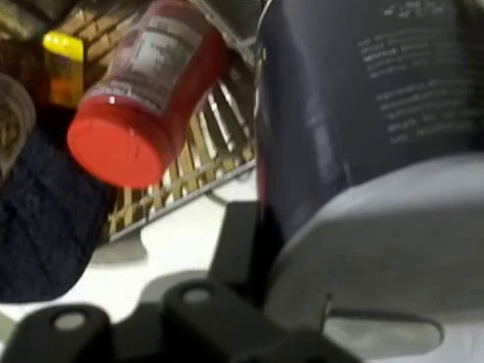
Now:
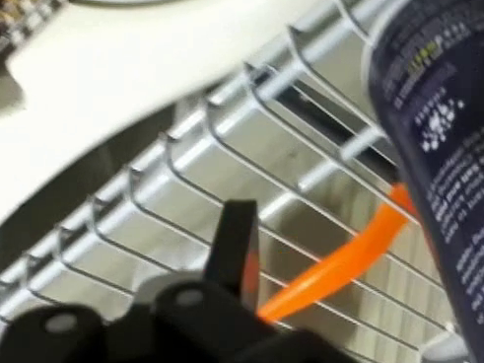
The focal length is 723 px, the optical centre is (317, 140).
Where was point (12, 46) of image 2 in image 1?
[147, 224]
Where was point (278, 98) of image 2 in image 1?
out of view
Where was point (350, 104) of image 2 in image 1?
out of view
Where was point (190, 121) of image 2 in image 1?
out of view
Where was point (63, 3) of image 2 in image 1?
[198, 197]
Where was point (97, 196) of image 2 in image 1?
out of view
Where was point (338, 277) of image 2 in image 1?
out of view
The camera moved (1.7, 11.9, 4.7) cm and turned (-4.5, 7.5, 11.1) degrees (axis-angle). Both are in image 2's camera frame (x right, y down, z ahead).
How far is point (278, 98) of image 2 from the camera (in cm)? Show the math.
Match in image 1: out of view, so can't triangulate
Estimated depth ≈ 30.0 cm
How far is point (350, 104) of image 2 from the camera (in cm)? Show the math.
Match in image 1: out of view, so can't triangulate
Estimated depth ≈ 30.3 cm
